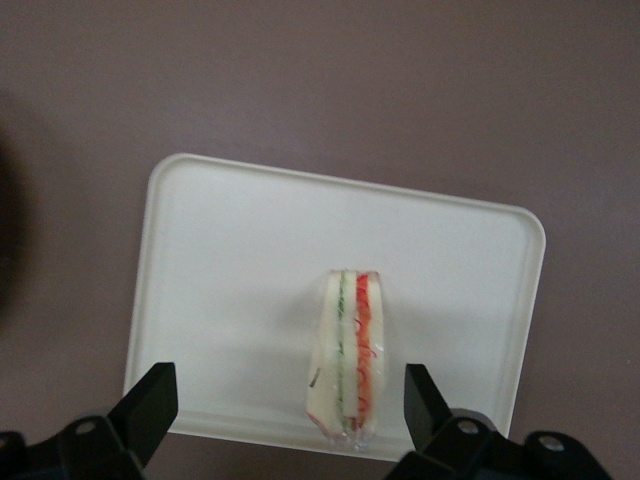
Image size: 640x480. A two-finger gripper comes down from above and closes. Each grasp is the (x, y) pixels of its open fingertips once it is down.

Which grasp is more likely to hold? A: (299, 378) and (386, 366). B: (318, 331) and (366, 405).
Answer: A

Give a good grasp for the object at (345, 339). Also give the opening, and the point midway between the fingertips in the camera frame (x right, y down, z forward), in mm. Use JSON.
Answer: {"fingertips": [[305, 353], [390, 360]], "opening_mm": 78, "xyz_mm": [23, 102, 354]}

